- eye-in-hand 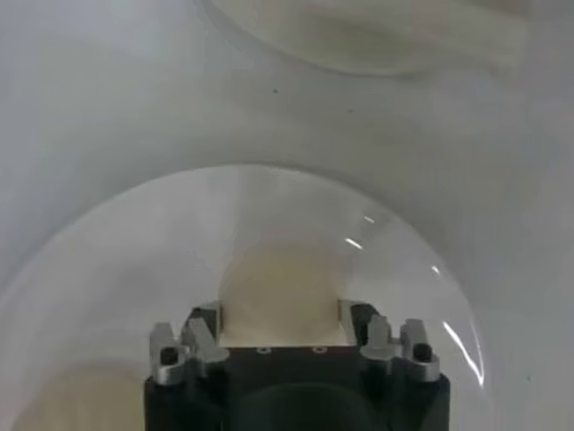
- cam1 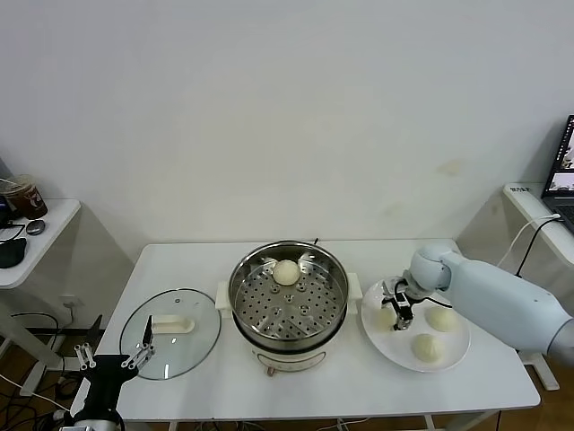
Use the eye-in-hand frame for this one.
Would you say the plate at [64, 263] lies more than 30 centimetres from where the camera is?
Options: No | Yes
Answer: No
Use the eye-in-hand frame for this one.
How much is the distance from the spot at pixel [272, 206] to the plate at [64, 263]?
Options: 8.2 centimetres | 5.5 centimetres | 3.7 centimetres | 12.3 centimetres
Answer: 12.3 centimetres
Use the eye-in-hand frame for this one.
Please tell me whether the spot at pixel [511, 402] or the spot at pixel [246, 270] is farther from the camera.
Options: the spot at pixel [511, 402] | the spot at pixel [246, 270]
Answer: the spot at pixel [511, 402]
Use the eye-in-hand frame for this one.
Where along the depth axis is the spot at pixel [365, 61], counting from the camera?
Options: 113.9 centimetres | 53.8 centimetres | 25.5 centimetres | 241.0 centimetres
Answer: 25.5 centimetres
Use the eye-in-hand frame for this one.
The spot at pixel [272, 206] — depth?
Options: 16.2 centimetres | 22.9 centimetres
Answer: 22.9 centimetres
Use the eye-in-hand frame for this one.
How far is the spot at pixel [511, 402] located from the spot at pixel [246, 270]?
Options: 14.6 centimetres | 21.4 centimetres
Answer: 21.4 centimetres
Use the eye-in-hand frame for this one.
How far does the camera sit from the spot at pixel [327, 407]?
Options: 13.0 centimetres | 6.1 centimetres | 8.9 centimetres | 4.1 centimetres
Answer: 13.0 centimetres
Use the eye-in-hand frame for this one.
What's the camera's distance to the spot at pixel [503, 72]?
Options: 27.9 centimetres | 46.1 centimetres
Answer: 27.9 centimetres
